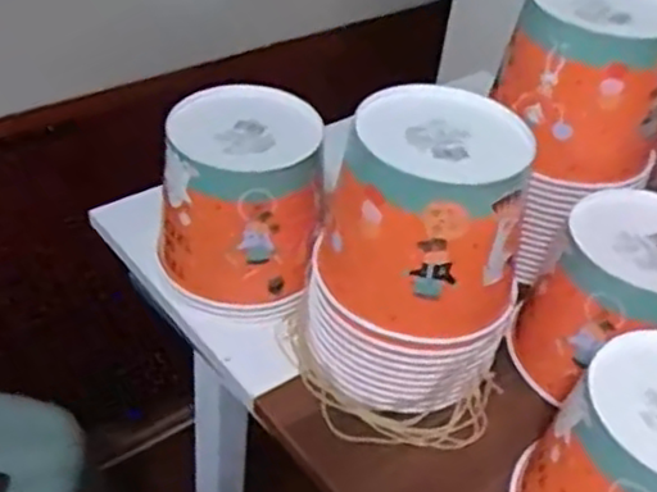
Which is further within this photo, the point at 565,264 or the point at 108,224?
the point at 108,224

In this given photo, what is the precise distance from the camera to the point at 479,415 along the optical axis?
0.667m

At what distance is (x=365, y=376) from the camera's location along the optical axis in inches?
26.08

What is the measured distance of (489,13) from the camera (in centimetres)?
132.9

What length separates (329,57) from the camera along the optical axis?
1.248 meters

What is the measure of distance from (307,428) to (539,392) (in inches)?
7.59

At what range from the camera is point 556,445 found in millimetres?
562

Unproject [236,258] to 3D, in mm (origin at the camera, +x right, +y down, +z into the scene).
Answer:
(-75, 10, 685)

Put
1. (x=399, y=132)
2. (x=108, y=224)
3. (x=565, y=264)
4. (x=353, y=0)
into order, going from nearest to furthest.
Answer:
(x=399, y=132) → (x=565, y=264) → (x=108, y=224) → (x=353, y=0)

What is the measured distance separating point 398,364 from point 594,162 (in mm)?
259

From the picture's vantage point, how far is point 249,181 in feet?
2.144

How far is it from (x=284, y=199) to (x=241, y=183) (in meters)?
0.036

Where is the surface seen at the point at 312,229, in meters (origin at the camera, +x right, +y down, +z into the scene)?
(-0.013, -0.013, 0.696)

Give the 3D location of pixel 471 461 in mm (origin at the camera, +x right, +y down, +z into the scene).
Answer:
(110, 167, 647)

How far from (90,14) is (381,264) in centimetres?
68.5

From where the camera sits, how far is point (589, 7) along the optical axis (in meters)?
0.720

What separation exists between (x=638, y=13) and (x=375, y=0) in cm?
56.7

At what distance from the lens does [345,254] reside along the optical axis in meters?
0.605

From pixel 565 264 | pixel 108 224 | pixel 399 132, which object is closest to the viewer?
pixel 399 132

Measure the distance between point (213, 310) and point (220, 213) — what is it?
101 millimetres

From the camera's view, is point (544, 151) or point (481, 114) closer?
point (481, 114)

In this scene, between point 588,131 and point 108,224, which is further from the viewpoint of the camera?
point 108,224

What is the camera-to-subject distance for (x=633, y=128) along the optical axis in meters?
0.719
